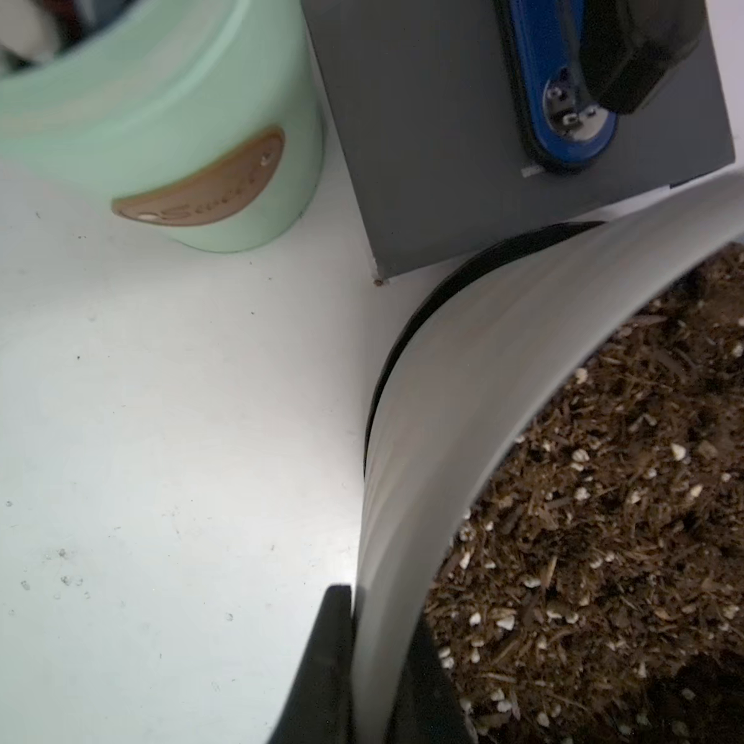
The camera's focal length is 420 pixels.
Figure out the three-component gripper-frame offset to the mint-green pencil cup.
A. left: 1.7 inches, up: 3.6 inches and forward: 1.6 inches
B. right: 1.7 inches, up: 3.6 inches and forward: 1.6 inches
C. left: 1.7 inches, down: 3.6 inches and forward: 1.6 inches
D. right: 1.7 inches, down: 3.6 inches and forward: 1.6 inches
A
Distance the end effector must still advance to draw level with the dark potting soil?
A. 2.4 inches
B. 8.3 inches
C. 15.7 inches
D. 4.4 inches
A
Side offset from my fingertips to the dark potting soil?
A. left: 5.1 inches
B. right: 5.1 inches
B
